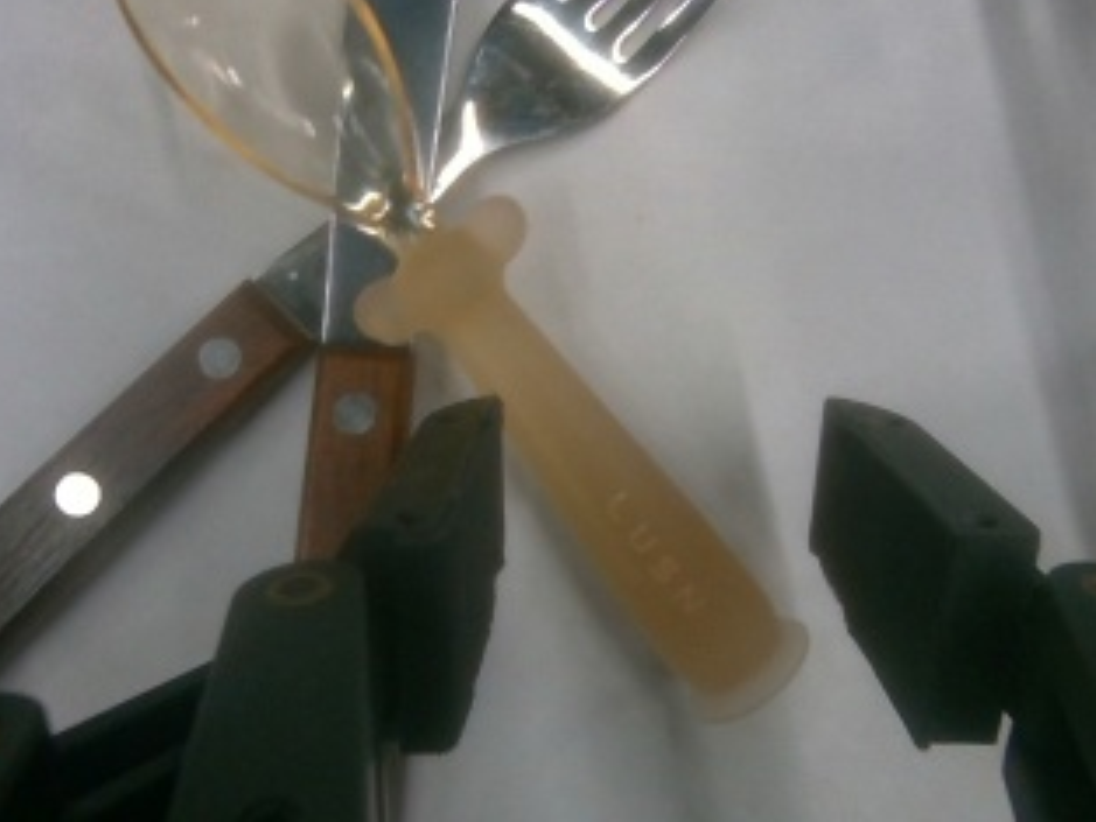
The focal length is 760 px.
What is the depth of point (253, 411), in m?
0.115
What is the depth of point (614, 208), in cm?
12.2
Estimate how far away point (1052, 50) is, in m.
0.129
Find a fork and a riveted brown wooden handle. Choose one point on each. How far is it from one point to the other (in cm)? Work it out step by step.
Fork: at (572, 50), depth ≈ 12.0 cm
Riveted brown wooden handle: at (208, 379), depth ≈ 10.6 cm
Gap in the image plane ≈ 7.3 cm
Depth gap = 12.0 - 10.6 = 1.4 cm
Distance = √(gap in the image plane² + depth gap²) = √(7.3² + 1.4²) = 7.4 cm
